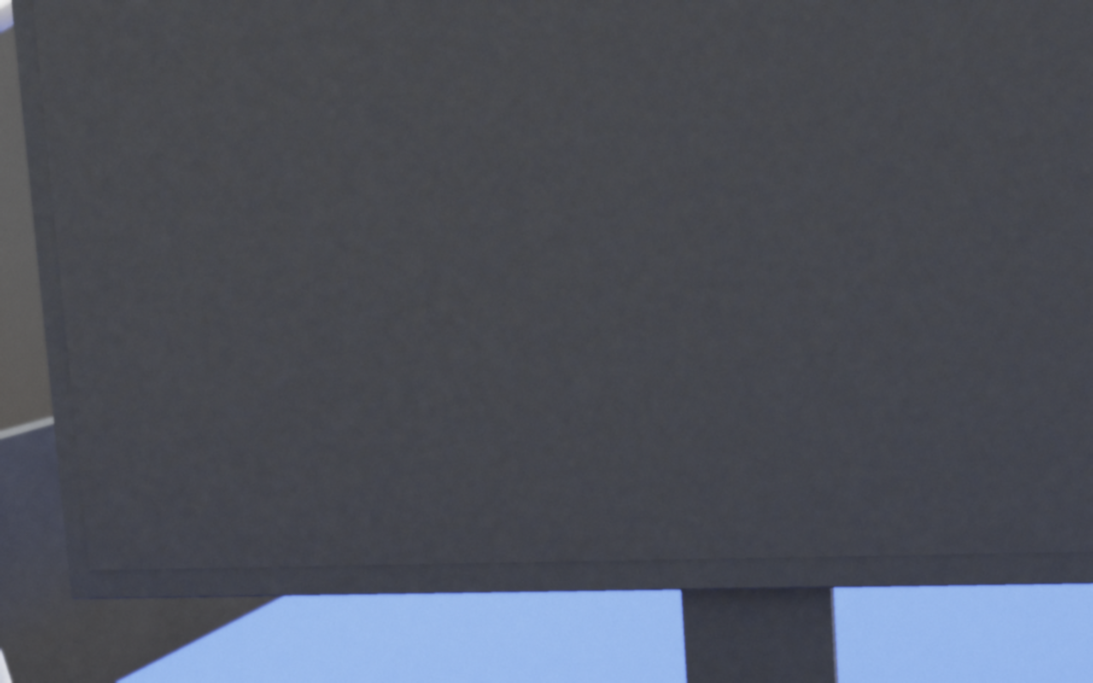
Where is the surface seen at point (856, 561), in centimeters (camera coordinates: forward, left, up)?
(65.5, -11.1, -7.9)

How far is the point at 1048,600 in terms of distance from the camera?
3.550 feet

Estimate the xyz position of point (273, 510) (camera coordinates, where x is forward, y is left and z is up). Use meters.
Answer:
(0.695, 0.104, -0.064)

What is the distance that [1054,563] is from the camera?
0.642m

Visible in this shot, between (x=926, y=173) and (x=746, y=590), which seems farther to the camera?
(x=746, y=590)

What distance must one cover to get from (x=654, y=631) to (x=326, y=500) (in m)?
0.425

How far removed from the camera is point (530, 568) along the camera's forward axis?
26.74 inches

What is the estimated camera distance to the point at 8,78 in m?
3.515

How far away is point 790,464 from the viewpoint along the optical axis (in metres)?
0.655

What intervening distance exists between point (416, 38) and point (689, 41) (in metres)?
0.099

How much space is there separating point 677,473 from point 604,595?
51.0 cm

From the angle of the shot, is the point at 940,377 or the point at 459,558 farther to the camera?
the point at 459,558

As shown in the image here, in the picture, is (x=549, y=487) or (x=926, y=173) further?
(x=549, y=487)

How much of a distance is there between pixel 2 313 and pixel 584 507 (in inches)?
119.14

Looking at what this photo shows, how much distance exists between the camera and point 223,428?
2.279 feet

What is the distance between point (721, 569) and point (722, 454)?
4.3cm

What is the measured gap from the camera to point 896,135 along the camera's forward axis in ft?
2.075

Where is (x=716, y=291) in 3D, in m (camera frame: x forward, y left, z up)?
(0.652, -0.061, 0.018)

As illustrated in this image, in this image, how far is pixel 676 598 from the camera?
44.93 inches

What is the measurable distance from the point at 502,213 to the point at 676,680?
399 millimetres

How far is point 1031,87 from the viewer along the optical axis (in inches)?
24.48
